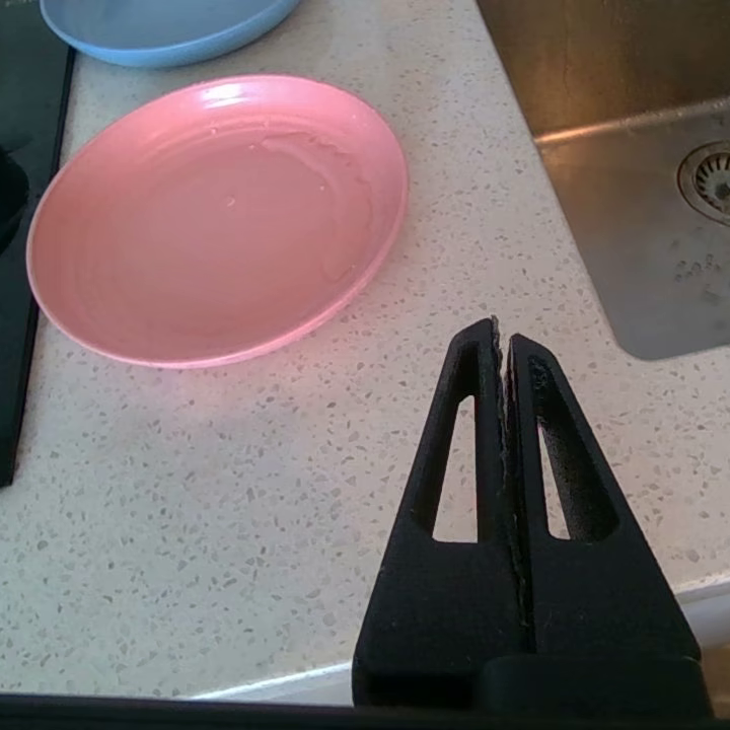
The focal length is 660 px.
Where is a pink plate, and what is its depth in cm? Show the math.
Position in the image: (216, 218)
Opposite edges: (40, 303), (398, 142)
Apparent size = √((398 − 40)² + (303 − 142)²) = 393 px
Physical size ≈ 19.8 cm
Distance = focal length × physical size ÷ apparent size = 660 × 19.8 ÷ 393 = 33.3 cm
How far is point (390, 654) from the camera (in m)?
0.074
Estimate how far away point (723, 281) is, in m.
0.573
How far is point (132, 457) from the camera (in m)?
0.303
